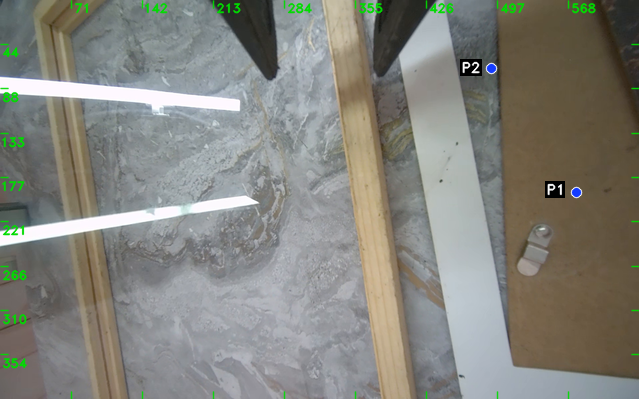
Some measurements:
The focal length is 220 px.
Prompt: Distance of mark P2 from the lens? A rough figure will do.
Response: 11 cm.

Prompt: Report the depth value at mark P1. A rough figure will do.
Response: 10 cm.

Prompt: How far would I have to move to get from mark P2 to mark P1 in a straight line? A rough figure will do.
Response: 6 cm.

